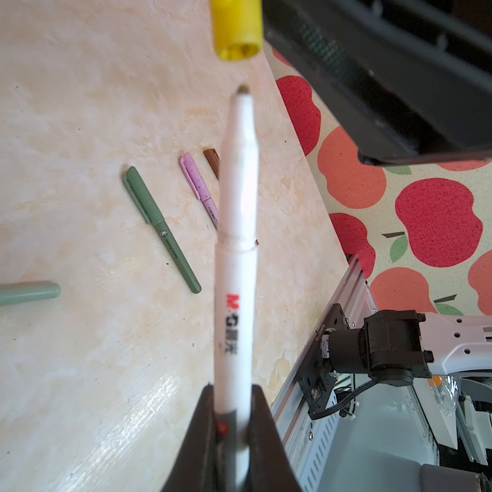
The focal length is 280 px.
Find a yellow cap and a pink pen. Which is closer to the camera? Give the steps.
Yellow cap: pixel (238, 29), depth ≈ 5.9 cm
Pink pen: pixel (188, 165), depth ≈ 33.2 cm
Comparison: 5.9 < 33.2
Closer: yellow cap
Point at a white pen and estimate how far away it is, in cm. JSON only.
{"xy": [235, 251], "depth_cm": 6.2}
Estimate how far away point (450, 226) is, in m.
0.575
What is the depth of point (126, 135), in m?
0.288
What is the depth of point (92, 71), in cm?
27.8
